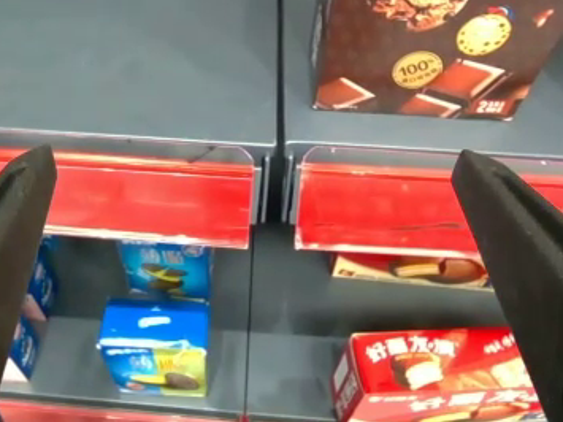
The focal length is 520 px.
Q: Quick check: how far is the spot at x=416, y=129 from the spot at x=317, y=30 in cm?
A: 6.4 centimeters
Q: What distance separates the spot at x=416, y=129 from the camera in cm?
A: 24.4 centimeters
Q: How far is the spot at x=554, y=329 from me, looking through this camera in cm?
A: 9.5 centimeters
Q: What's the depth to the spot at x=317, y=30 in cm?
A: 23.5 centimeters
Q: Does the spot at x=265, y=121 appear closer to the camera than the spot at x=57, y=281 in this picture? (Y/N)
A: Y
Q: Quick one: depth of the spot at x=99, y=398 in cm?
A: 54.0 centimeters
